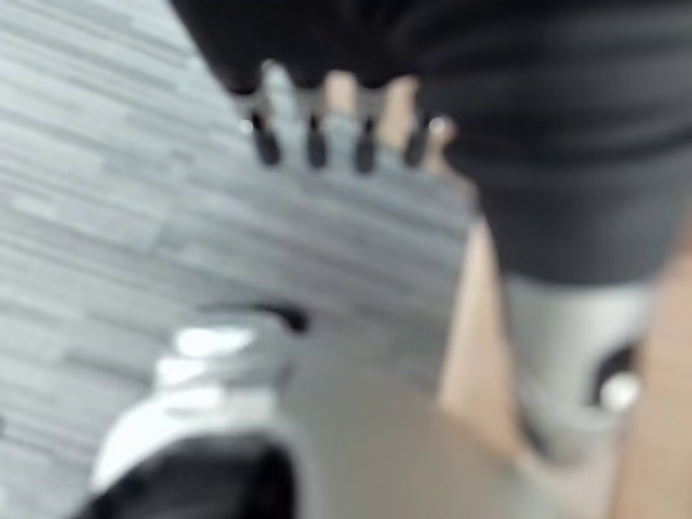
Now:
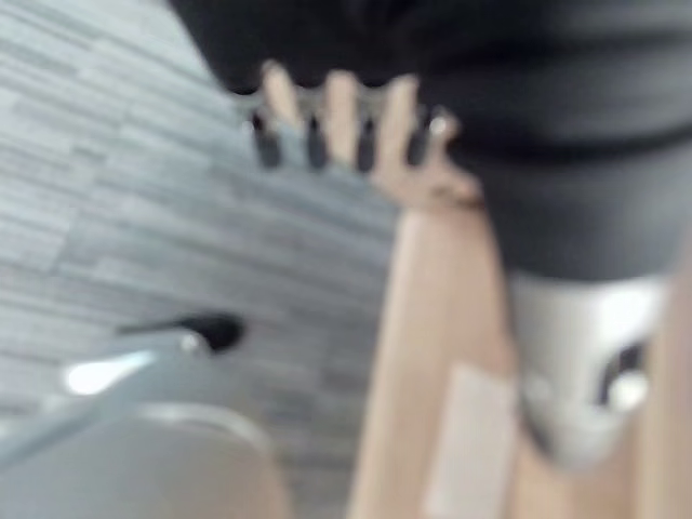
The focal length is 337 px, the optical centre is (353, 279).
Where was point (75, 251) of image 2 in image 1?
[166, 240]
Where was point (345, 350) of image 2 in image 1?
[411, 352]
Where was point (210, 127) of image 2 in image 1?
[286, 129]
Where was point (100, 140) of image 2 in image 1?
[192, 143]
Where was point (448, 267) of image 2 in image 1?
hidden
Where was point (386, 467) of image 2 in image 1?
hidden
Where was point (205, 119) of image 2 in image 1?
[282, 122]
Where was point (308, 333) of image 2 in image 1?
[372, 330]
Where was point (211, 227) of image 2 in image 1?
[282, 221]
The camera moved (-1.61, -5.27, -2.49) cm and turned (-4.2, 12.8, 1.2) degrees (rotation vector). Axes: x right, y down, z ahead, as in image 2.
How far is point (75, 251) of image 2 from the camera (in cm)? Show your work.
Match in image 1: (166, 240)
Lens distortion: small
Without the rotation = (166, 240) rotated by (4.2, -12.8, -1.2) degrees = (47, 211)
Shift in y = 211 - 251 = -40 px
Pixels from centre = 211 - 279 = -68 px
Depth = (focal length × move down - pixels from centre × move ahead) / shift = (337 × (-5.27) - (-68) × (-2.49)) / (-40) = (-1775.99 - 169.32) / (-40) = -1945.31 / (-40) = 48.6 cm
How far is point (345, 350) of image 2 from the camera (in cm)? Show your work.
Match in image 1: (411, 352)
Lens distortion: small
Without the rotation = (411, 352) rotated by (4.2, -12.8, -1.2) degrees = (336, 325)
Shift in y = 325 - 350 = -25 px
Pixels from centre = 325 - 279 = 46 px
Depth = (focal length × move down - pixels from centre × move ahead) / shift = (337 × (-5.27) - 46 × (-2.49)) / (-25) = (-1775.99 - (-114.54)) / (-25) = -1661.45 / (-25) = 66.5 cm
